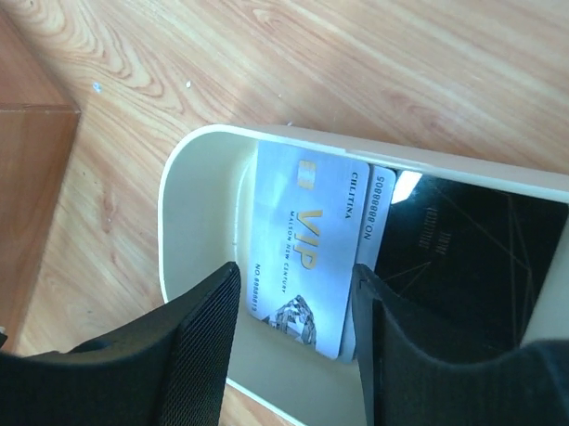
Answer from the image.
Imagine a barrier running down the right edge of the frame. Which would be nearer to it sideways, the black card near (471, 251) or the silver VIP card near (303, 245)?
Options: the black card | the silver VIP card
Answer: the black card
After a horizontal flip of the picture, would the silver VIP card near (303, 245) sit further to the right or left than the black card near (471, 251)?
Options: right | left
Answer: right
